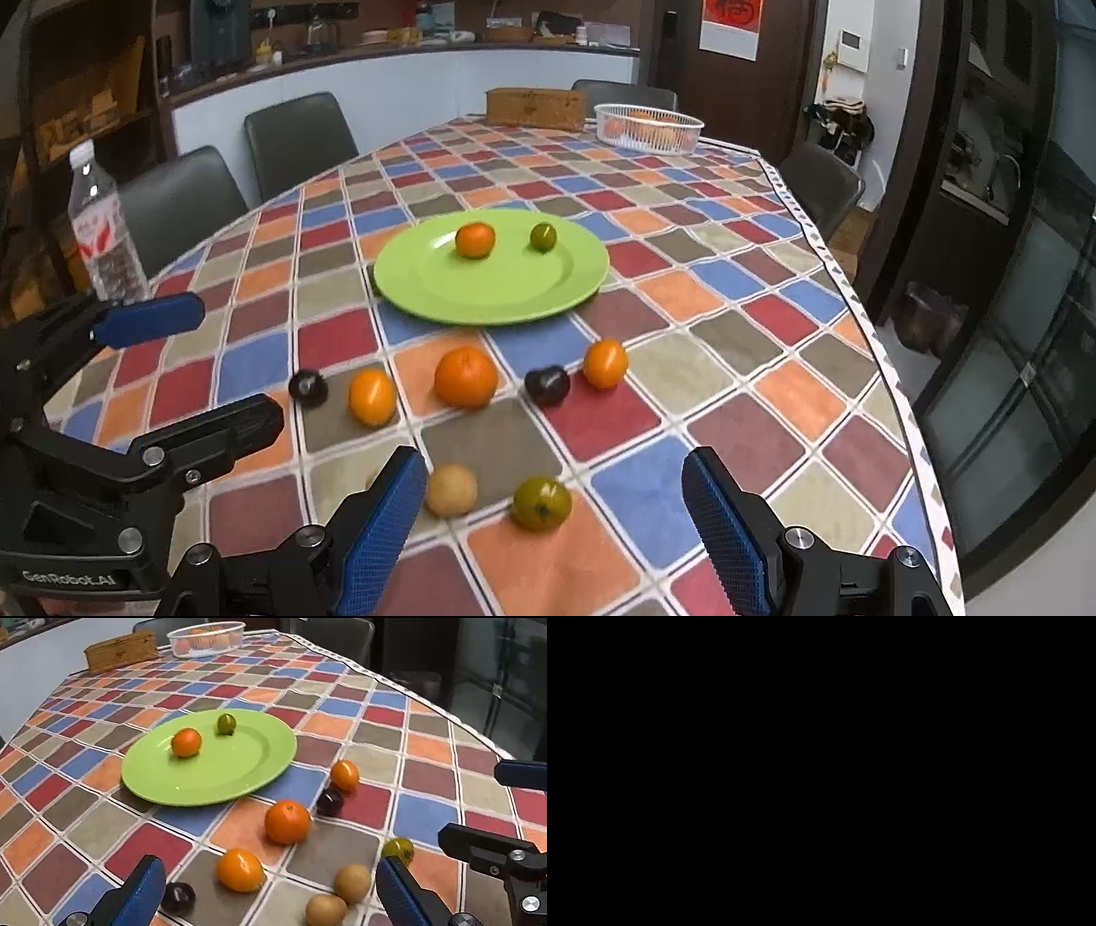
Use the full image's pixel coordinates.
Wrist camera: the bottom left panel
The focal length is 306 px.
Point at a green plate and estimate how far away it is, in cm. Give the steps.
Pixel: (253, 765)
Edge pixels: (120, 770), (297, 744)
Apparent size = sqrt((297 - 120)**2 + (770 - 744)**2) = 179 px
True size ~ 22.0 cm
Depth = focal length * true size / apparent size = 306 * 22.0 / 179 = 37.6 cm
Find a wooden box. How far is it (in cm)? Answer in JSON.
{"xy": [120, 651], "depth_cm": 88.6}
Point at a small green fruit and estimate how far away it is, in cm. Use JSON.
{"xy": [226, 724], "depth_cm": 41.9}
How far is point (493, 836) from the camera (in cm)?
11.1
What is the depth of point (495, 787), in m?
0.31
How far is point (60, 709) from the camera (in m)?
0.64
